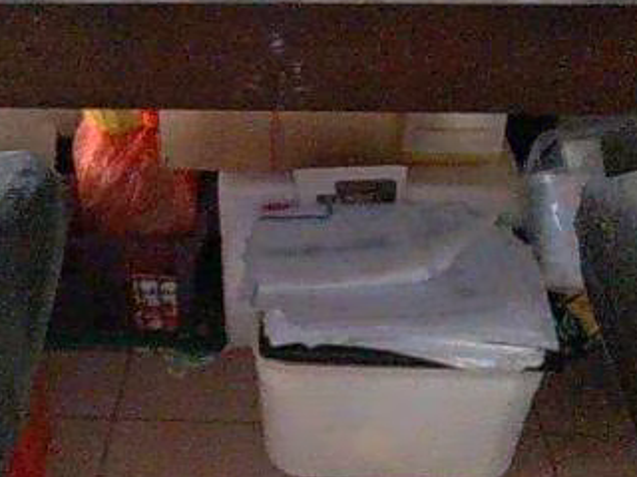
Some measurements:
Given pixel 506,406 and pixel 255,392, return the one closer to the camera. Answer in a sentence.

Of pixel 506,406 and pixel 255,392, the lower depth value goes to pixel 506,406.

For this image, determine the depth of pixel 353,60. (Unit: m) Answer in a sentence.

Relative to the camera, pixel 353,60 sits at a depth of 0.420m.

From the camera, how far is pixel 265,0 (m)? Answer in a sentence.

The distance from the camera to pixel 265,0 is 0.391m.

What's the camera's distance to pixel 132,173 (m)? Answer in a sentence.

From where the picture was taken, pixel 132,173 is about 1.075m away.

What distance is pixel 363,293 from the camera at (m)? Answer in a sentence.

The distance from the camera to pixel 363,293 is 0.903m.

Need depth of pixel 184,354 from the camera. (Unit: m) Answer in a sentence.

The scene depth at pixel 184,354 is 1.211m.

Any idea how far pixel 184,354 is from pixel 132,173 (m)? Answer in a sentence.

Between pixel 184,354 and pixel 132,173, the distance is 0.299m.

